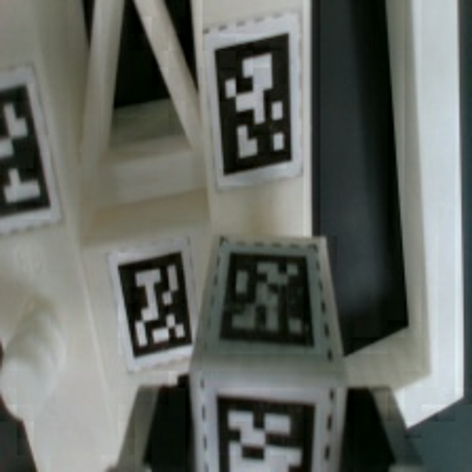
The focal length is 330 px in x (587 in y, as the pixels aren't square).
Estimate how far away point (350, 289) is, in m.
0.222
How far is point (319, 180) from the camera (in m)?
0.202
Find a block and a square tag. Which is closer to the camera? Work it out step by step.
Block: pixel (268, 380), depth ≈ 7.0 cm
Square tag: pixel (253, 66), depth ≈ 11.0 cm
Comparison: 7.0 < 11.0
Answer: block
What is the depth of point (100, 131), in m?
0.123
